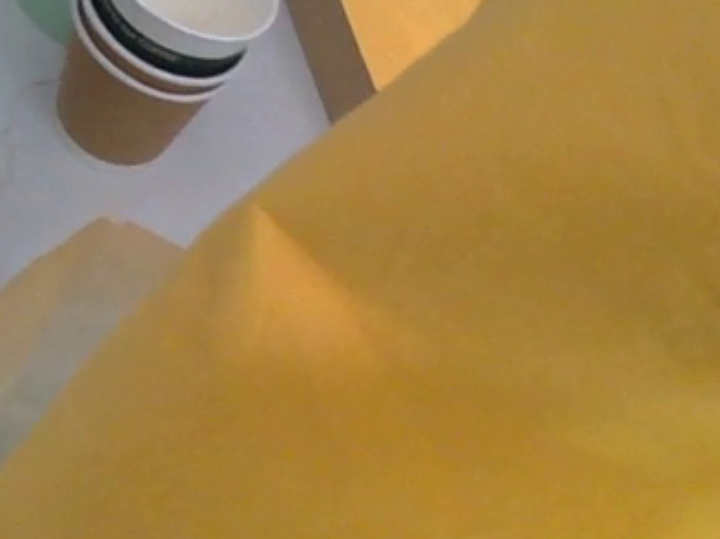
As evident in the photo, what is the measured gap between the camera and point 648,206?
76mm

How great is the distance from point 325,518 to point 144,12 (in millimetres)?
347

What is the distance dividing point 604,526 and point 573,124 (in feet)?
0.133

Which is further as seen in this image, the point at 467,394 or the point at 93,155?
the point at 93,155

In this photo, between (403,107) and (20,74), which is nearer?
(403,107)

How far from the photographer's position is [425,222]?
0.084 metres

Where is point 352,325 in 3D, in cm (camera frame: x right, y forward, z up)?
(-0.1, 9.1, -0.6)

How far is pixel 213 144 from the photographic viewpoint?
0.556 m

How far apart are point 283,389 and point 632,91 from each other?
4.6cm

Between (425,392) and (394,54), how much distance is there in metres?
0.567

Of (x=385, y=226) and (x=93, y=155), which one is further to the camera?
(x=93, y=155)

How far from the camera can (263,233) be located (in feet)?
0.301

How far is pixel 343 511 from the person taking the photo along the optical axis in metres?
0.093

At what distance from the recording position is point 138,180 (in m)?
0.514

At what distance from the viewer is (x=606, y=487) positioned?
0.085 meters

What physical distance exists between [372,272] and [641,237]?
2.6cm

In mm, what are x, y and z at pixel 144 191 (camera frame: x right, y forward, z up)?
(-126, 514, 45)

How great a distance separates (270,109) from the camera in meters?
0.596

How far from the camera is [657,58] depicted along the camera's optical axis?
7.4 cm

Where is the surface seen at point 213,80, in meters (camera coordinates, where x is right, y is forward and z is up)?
(-0.073, 0.441, 0.093)

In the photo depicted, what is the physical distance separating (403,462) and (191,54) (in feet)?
1.168
